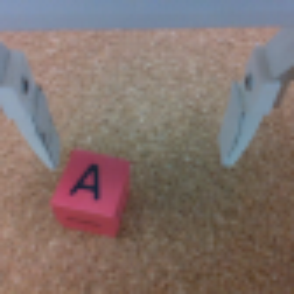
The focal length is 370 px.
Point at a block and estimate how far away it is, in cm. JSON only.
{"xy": [92, 194], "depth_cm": 19.8}
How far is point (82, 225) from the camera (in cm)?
21.2
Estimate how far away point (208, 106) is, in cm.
27.0
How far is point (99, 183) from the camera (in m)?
0.20
